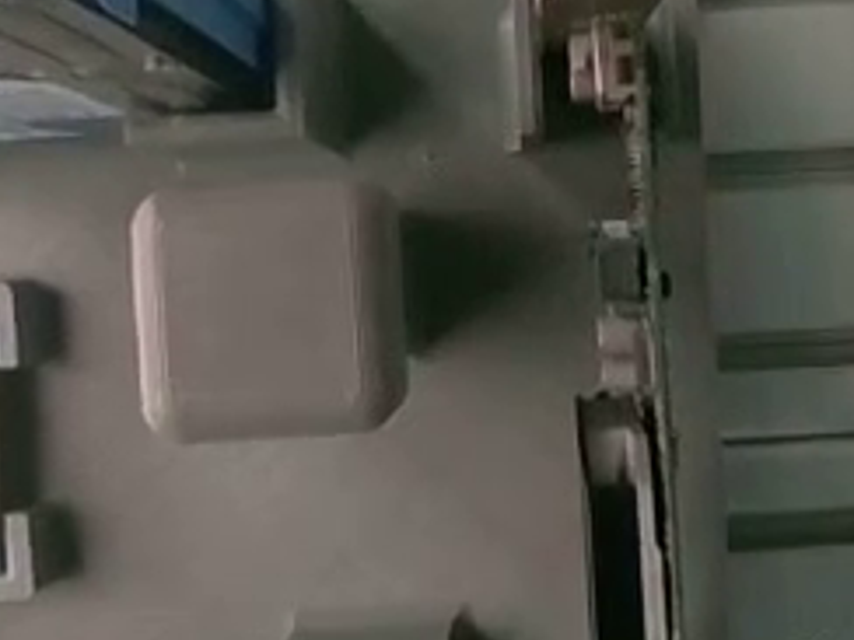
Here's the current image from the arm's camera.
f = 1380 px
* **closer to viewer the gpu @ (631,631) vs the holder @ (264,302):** holder
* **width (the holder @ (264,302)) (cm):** 3.0
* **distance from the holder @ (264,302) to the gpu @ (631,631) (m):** 0.096
